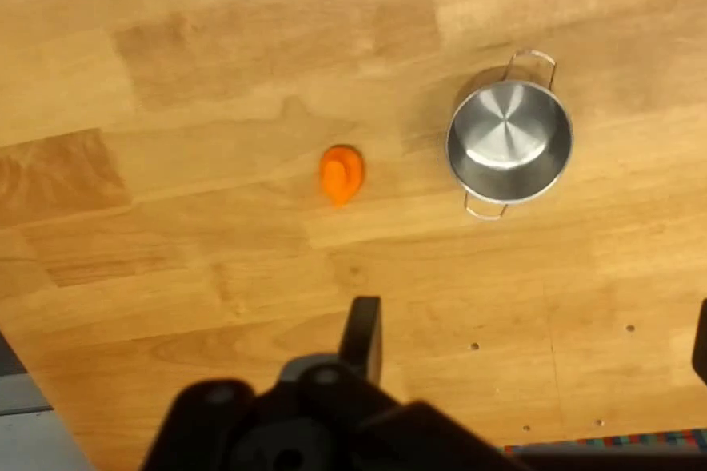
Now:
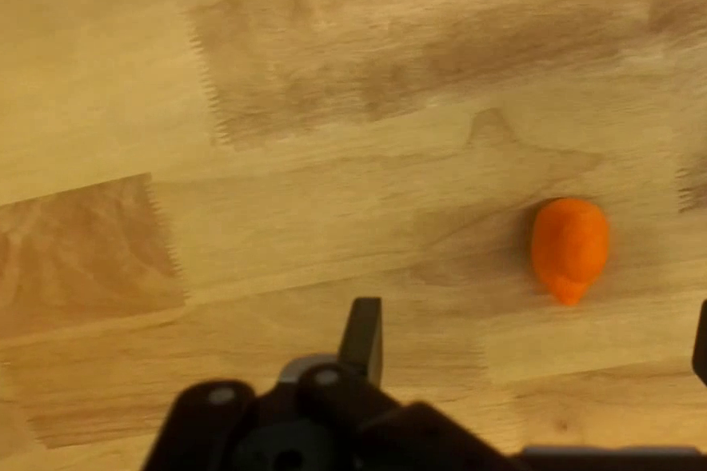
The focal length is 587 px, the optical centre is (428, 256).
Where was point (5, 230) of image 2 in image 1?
[16, 159]
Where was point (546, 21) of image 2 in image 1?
[317, 47]
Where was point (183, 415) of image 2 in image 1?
on the gripper
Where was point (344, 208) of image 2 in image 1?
[217, 149]
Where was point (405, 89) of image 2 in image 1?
[243, 82]
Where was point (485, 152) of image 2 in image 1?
[293, 119]
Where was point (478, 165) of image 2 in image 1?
[290, 126]
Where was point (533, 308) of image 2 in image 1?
[331, 206]
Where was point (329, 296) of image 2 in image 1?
[215, 198]
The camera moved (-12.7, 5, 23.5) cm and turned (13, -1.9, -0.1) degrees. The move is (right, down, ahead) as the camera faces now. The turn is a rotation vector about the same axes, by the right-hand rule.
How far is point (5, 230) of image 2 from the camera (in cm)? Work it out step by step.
Same point in image 1: (16, 159)
Lens distortion: small
Corrected for the turn = (16, 159) rotated by (-13, 1.9, 0.1) degrees = (49, 293)
Disparity in y = 293 - 230 = 63 px
Pixels from centre = 293 - 256 = 37 px
Depth = (focal length * move down - pixels from centre * move ahead) / disparity = (587 * 5 - 37 * 23.5) / 63 = (2935 - 869.5) / 63 = 2065.5 / 63 = 32.8 cm
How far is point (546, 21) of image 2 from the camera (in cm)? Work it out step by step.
Same point in image 1: (317, 47)
Lens distortion: small
Corrected for the turn = (317, 47) rotated by (-13, 1.9, 0.1) degrees = (343, 189)
Disparity in x = 343 - 546 = -203 px
Pixels from centre = 343 - 428 = -85 px
Depth = (focal length * move right - pixels from centre * move ahead) / disparity = (587 * (-12.7) - (-85) * 23.5) / (-203) = (-7454.9 - (-1997.5)) / (-203) = -5457.4 / (-203) = 26.9 cm
